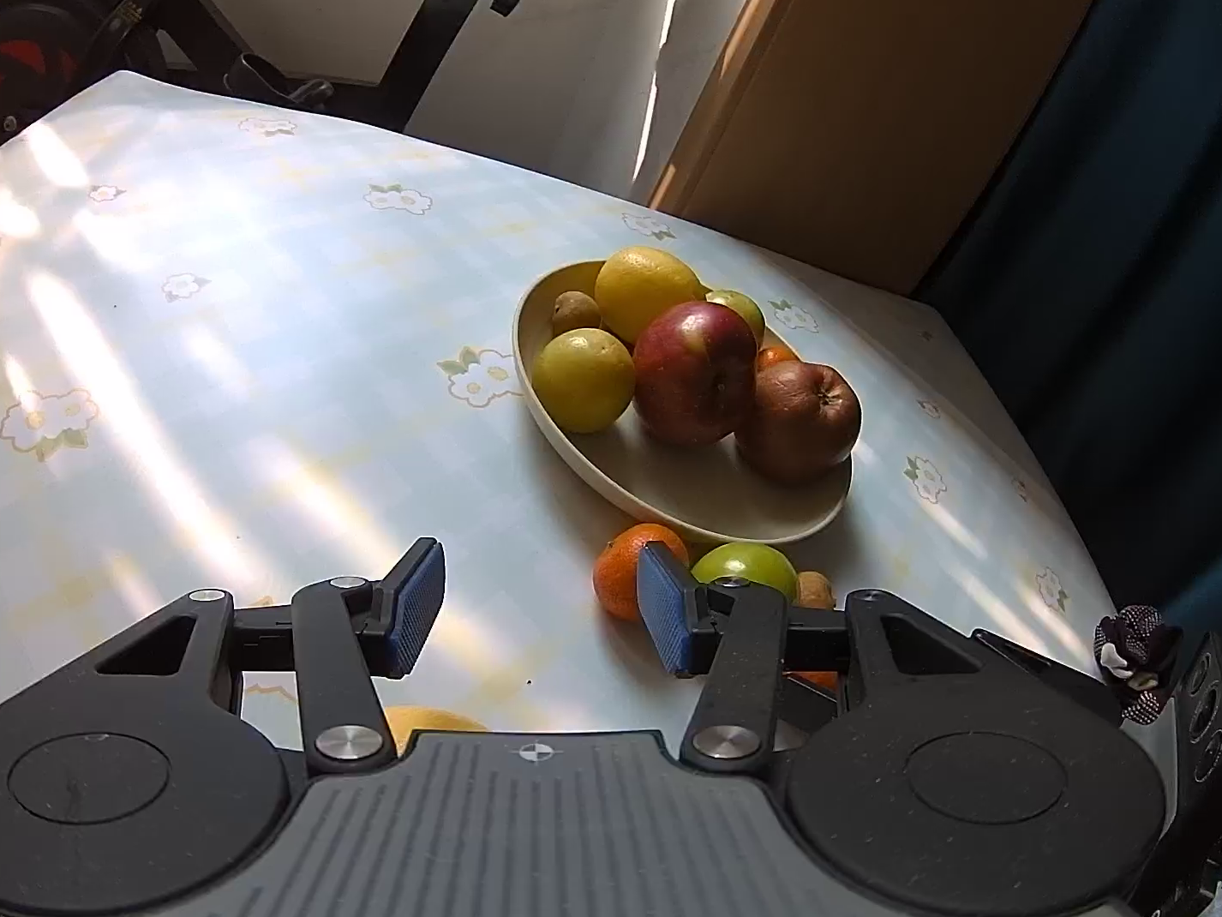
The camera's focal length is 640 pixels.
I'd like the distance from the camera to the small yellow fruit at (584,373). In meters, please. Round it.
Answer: 0.28
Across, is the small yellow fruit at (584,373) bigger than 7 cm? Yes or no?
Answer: no
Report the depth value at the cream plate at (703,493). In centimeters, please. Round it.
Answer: 30
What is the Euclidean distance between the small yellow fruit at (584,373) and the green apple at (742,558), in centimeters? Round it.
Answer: 10
